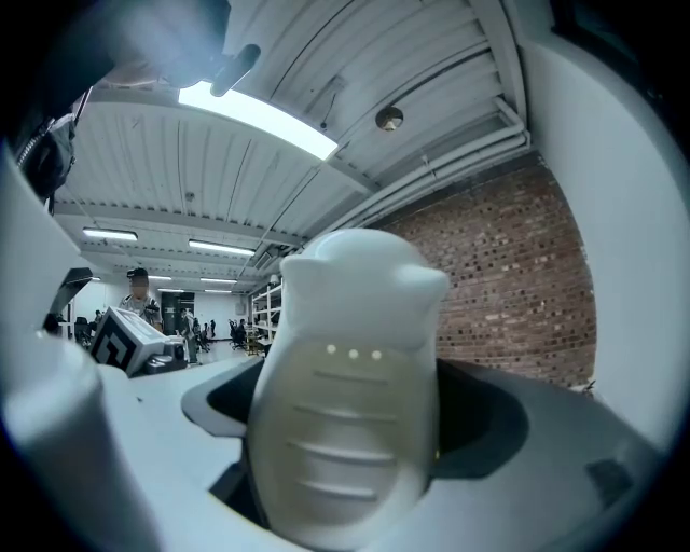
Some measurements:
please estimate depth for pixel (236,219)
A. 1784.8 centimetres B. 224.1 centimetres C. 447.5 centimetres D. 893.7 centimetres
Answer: B
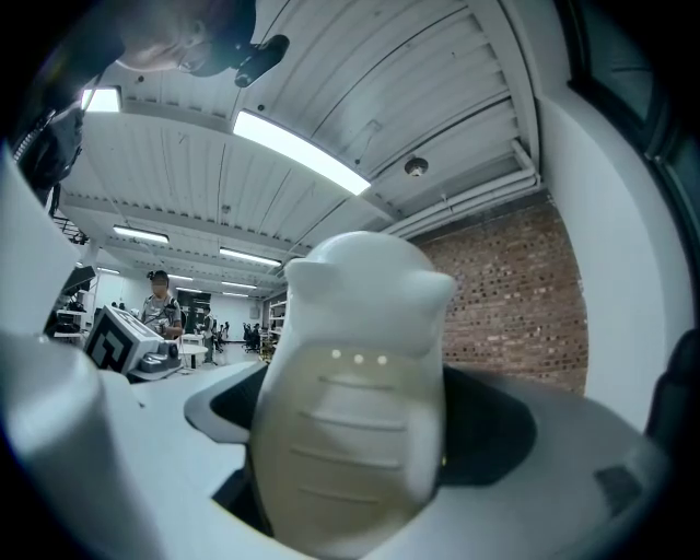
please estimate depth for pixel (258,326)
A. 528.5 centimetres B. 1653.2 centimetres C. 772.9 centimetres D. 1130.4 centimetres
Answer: A
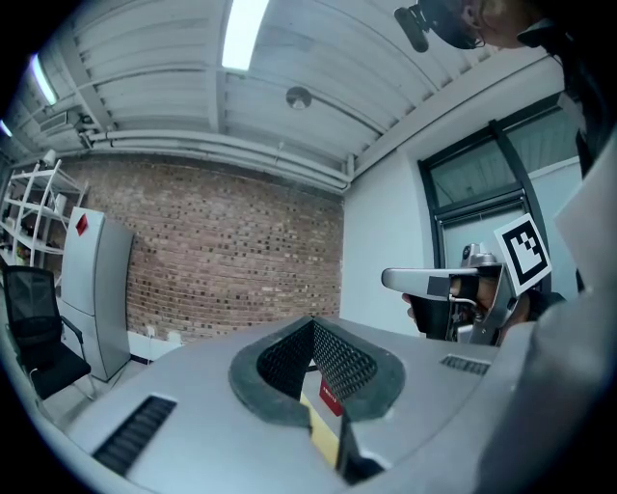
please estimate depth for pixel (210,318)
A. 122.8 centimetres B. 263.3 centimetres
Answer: A
